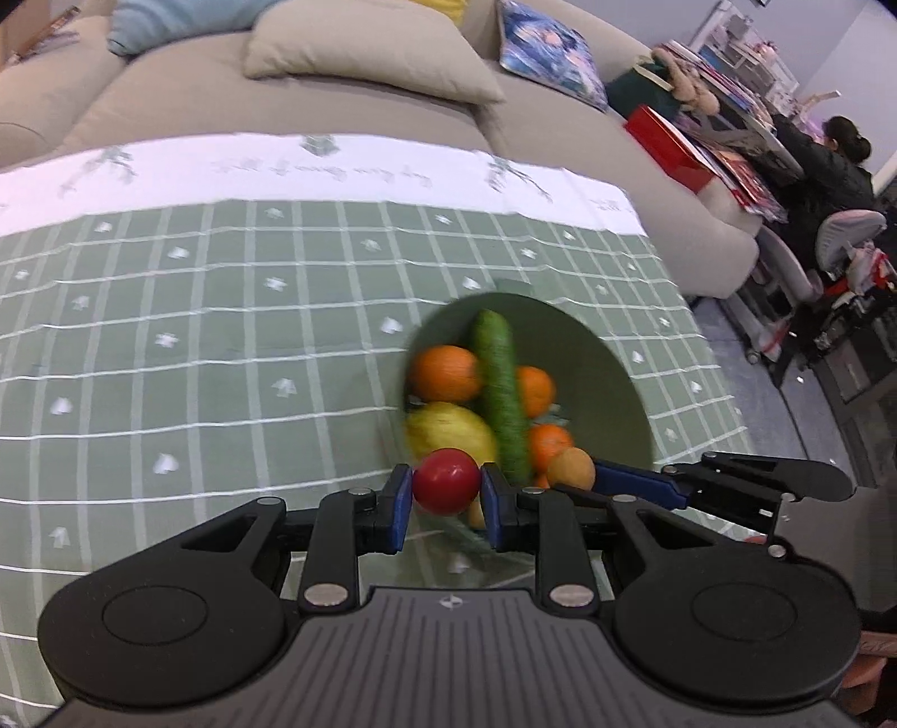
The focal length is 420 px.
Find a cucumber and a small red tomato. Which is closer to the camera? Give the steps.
Cucumber: at (493, 342), depth ≈ 29.7 cm
Small red tomato: at (447, 479), depth ≈ 14.3 cm
Depths: 14.3 < 29.7
Closer to the camera: small red tomato
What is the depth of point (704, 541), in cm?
7.1
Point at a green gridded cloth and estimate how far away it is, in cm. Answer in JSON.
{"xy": [194, 360], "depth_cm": 27.4}
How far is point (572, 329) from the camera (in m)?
0.323
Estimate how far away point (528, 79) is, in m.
0.848
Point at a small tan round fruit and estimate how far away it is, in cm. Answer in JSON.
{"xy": [571, 469], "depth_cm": 18.5}
